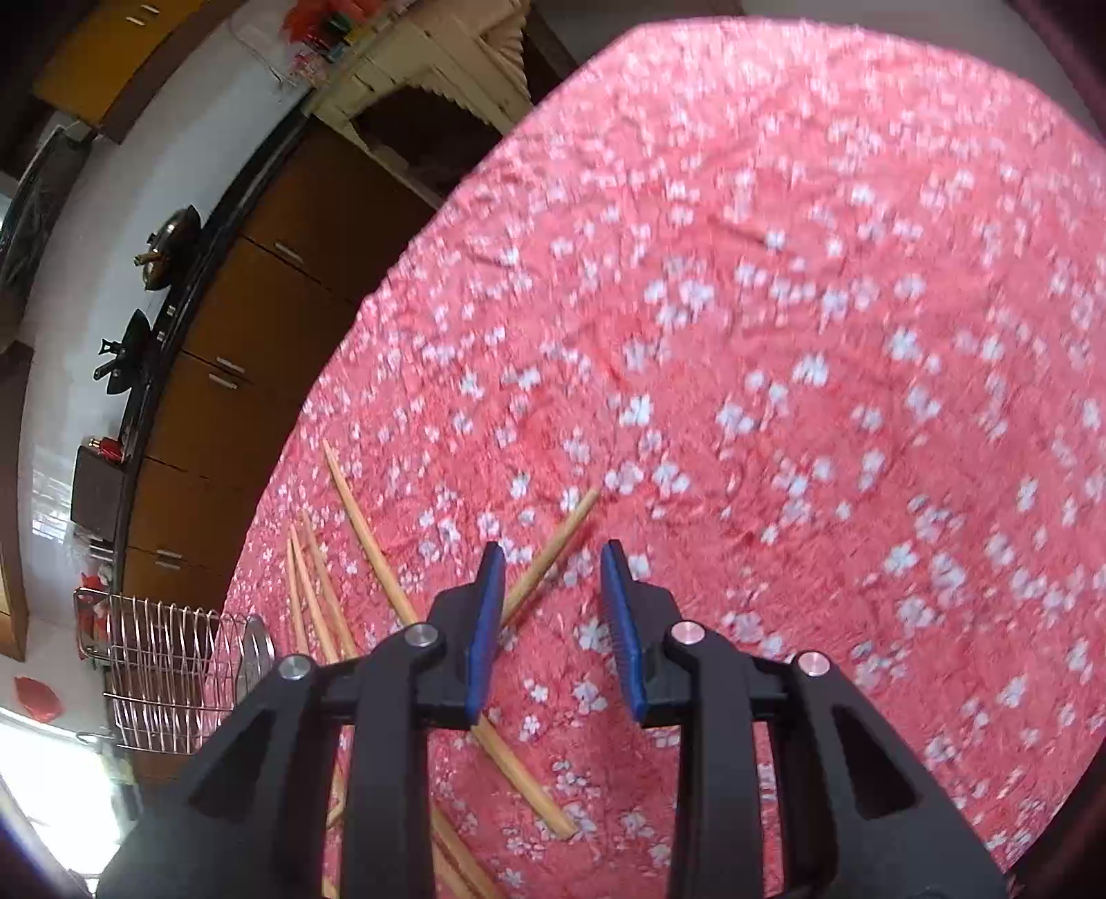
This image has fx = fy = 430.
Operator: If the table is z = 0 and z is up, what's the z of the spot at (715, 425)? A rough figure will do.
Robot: 0 cm
